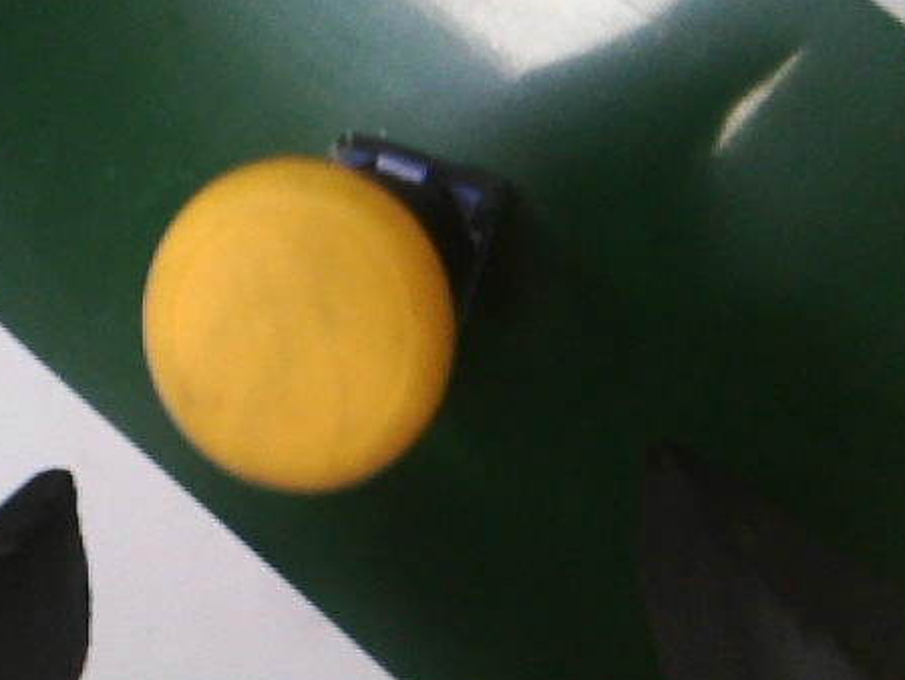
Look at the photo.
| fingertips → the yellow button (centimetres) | 3.0 |
